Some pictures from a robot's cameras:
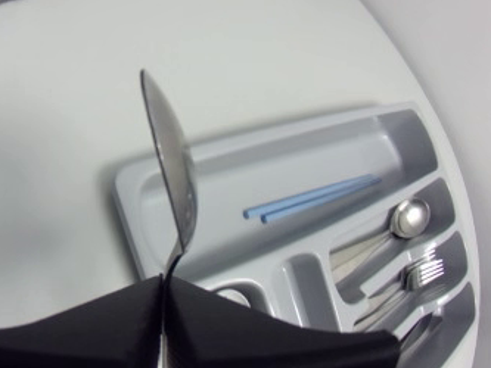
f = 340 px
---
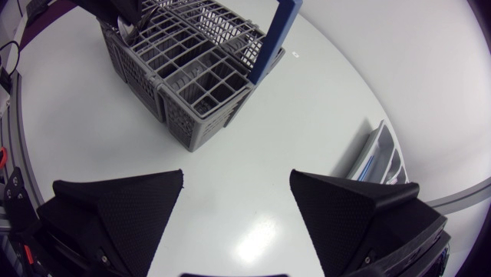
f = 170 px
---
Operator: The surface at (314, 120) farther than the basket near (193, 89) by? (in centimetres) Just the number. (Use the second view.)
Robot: 18.3
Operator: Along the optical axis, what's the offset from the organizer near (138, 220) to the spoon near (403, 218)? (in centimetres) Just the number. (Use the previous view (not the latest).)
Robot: 15.7
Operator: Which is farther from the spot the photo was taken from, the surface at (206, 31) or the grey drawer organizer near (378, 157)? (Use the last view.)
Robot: grey drawer organizer near (378, 157)
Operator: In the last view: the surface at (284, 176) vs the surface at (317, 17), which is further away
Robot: surface at (317, 17)
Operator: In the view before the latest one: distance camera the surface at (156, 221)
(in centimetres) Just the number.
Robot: 23.2
